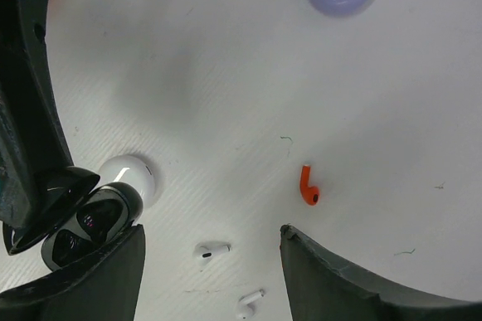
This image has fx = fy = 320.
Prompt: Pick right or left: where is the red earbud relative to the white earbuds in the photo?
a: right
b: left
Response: a

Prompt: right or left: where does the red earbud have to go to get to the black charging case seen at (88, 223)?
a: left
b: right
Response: a

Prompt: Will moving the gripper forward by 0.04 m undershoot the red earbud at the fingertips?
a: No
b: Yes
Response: b

